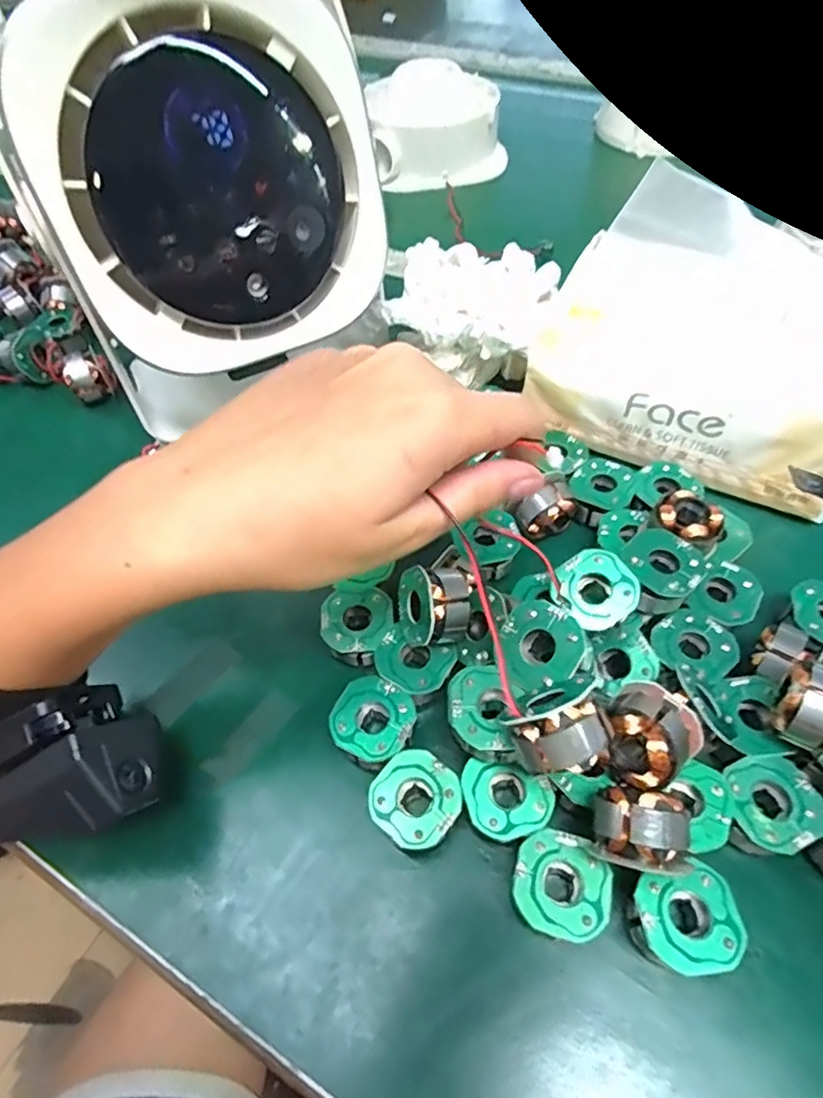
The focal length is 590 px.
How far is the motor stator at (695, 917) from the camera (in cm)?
19.0
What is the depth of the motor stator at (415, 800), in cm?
21.4
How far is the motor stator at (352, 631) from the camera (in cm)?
25.4
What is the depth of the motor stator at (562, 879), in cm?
19.8
